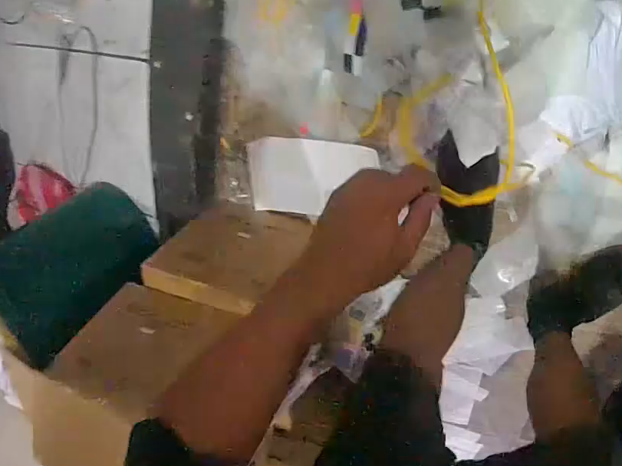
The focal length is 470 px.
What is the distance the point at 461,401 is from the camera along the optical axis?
1260mm

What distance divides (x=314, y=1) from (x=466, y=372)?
38.65 inches

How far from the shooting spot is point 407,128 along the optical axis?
0.86 metres

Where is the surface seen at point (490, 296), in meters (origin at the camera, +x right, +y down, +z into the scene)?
(0.414, 0.152, 1.040)

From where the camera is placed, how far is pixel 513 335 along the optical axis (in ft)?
3.37

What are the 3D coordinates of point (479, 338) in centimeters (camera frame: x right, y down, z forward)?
(40.9, 26.8, 110.5)

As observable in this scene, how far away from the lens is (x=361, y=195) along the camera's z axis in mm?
377

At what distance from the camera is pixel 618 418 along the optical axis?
883 mm

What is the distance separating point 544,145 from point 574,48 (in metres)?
0.20

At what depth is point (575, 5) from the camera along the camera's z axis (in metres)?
0.64

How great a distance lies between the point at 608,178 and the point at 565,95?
0.655 ft

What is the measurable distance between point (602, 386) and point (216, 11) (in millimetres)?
1246

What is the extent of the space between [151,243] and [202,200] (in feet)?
0.83

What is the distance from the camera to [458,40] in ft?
2.42

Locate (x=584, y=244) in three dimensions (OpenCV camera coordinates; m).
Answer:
(0.564, 0.029, 0.864)

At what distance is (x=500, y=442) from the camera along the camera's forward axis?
124.4cm

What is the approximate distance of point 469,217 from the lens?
90.8cm
